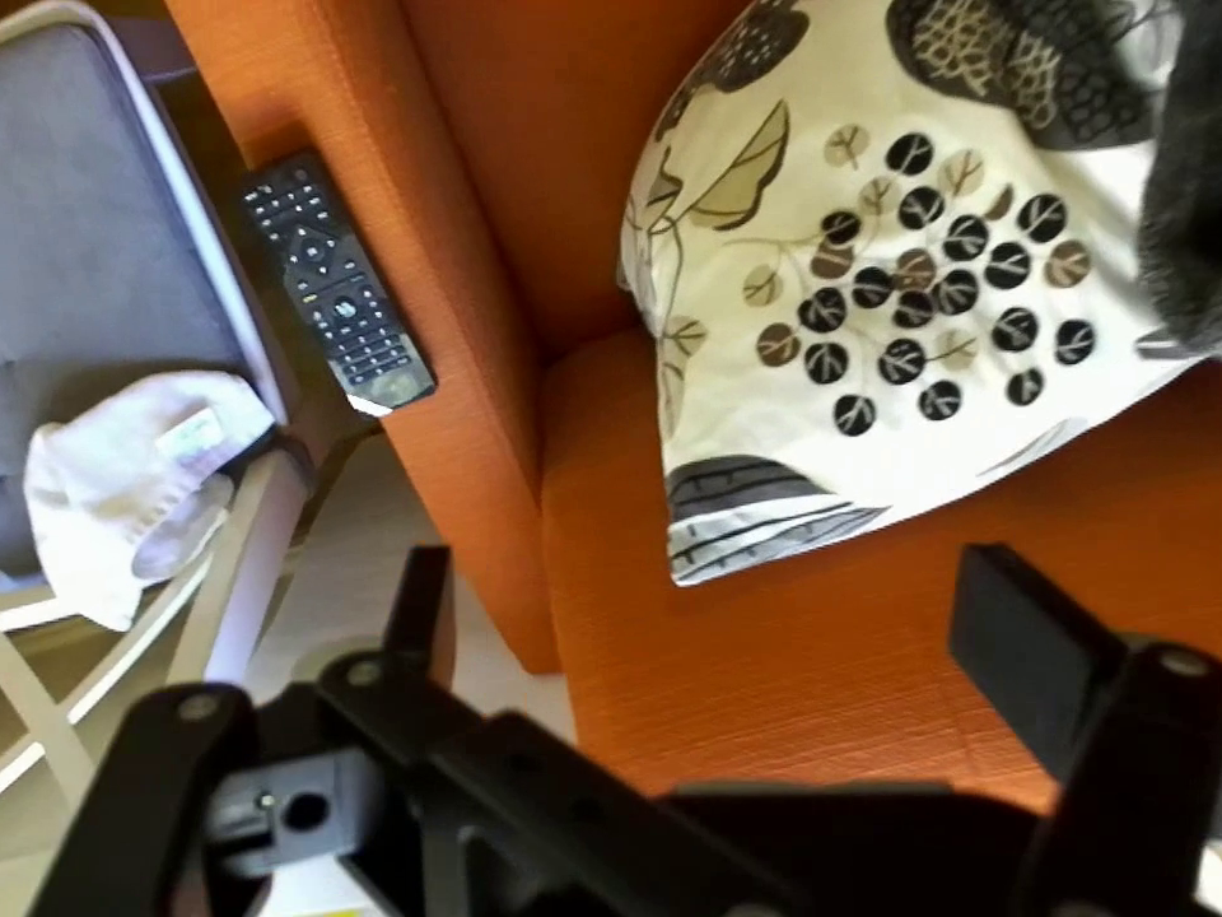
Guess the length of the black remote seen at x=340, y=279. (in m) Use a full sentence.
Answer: End to end, the black remote seen at x=340, y=279 spans about 0.159 m.
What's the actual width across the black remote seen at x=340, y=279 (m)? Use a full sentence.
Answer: The black remote seen at x=340, y=279 has a width of 0.052 m.
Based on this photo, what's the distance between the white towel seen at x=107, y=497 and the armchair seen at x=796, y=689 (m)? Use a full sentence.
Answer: From the white towel seen at x=107, y=497 to the armchair seen at x=796, y=689 it is 0.570 m.
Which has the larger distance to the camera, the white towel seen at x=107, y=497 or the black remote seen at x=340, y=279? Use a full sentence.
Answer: Looking at the white towel seen at x=107, y=497 and the black remote seen at x=340, y=279, the one further back is the white towel.
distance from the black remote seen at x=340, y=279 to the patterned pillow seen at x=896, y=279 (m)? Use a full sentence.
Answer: In the real scene, the black remote seen at x=340, y=279 and the patterned pillow seen at x=896, y=279 are separated by 0.302 m, point to point.
